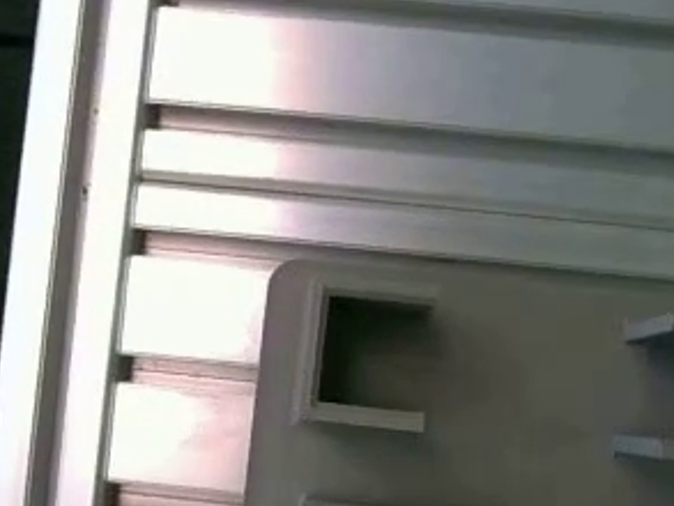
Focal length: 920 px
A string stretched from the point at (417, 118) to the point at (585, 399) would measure 10 cm.
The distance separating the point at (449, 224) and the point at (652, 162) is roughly 7 cm.
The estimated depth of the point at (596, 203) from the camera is 29 cm.
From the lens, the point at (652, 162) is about 29 cm away.
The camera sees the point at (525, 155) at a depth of 29 cm.
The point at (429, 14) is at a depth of 30 cm.
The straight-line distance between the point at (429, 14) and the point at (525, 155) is 5 cm.
